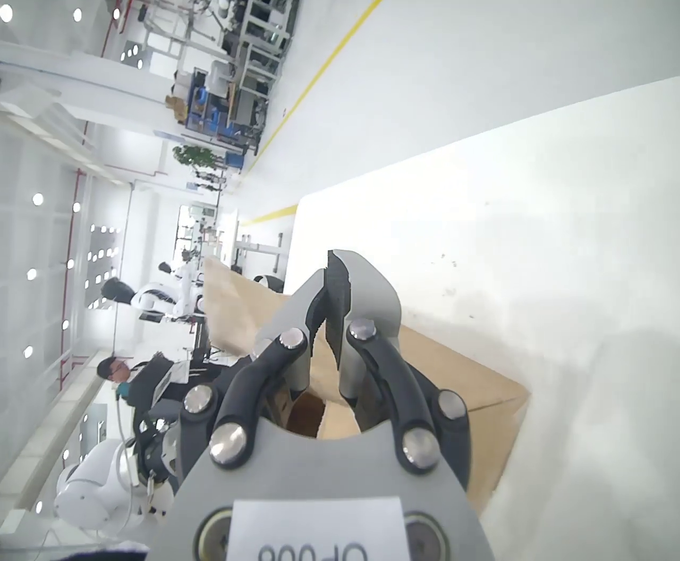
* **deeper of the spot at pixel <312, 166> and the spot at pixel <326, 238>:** spot at pixel <312, 166>
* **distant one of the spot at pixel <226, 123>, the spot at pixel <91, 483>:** spot at pixel <226, 123>
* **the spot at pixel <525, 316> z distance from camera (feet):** 0.7
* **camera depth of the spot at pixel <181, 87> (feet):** 14.8
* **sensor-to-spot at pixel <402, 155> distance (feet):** 4.4
